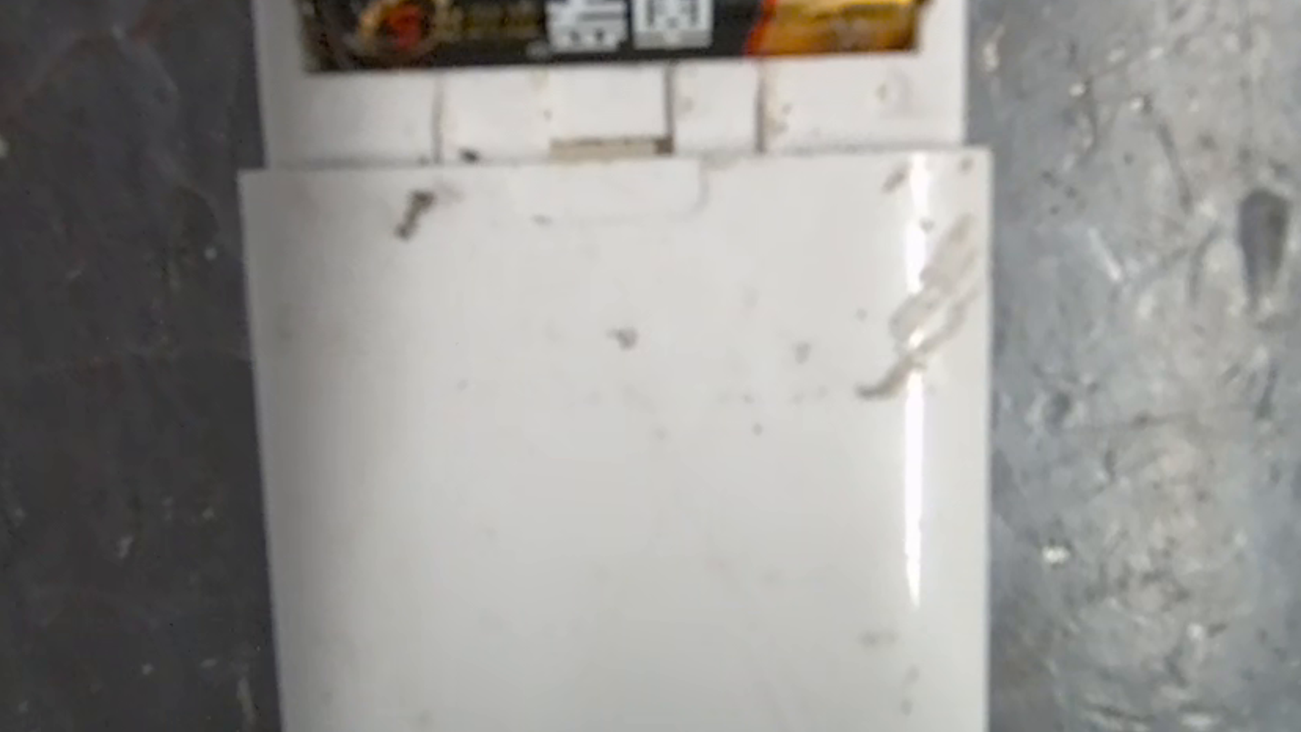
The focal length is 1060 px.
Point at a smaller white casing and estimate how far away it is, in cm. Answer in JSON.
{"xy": [619, 316], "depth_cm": 7.6}
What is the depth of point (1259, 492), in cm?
9.3
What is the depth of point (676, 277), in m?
0.076
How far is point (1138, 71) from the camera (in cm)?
8.9
